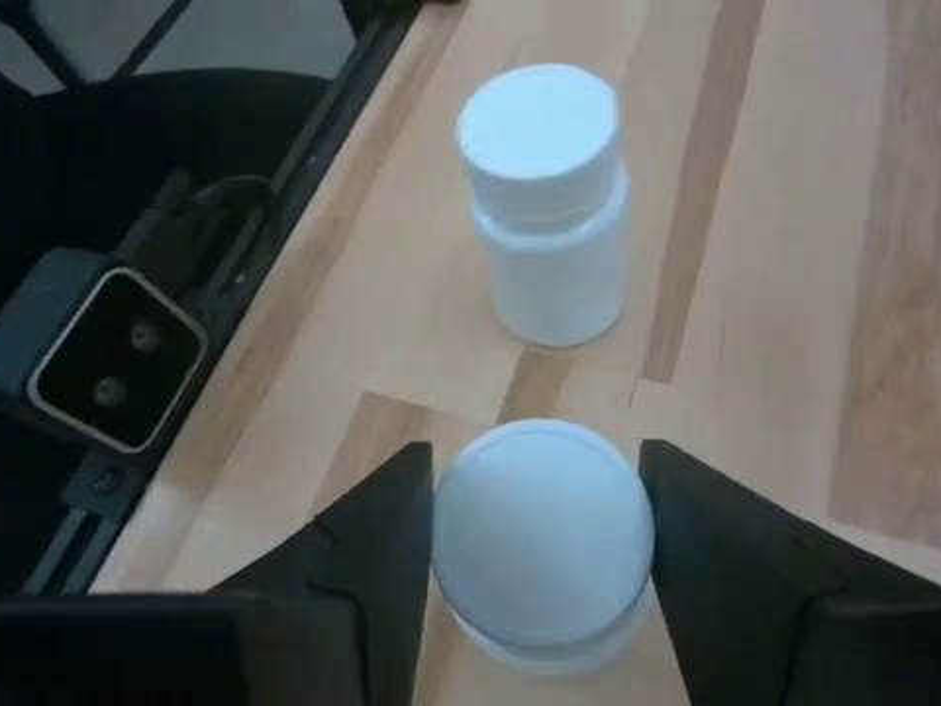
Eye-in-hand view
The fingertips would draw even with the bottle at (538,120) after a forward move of 5 cm.
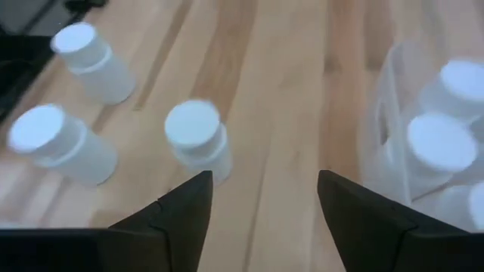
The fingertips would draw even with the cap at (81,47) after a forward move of 12 cm.
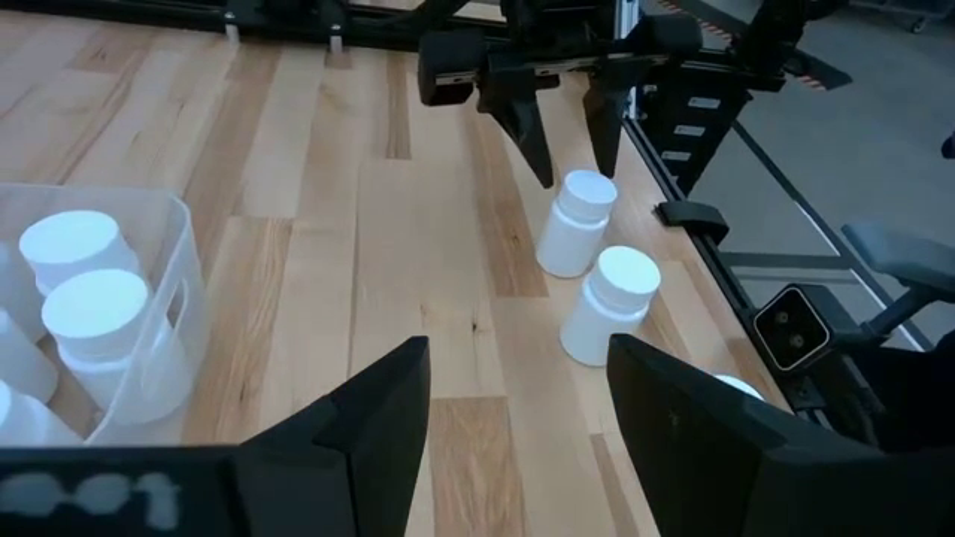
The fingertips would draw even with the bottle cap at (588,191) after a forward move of 21 cm.
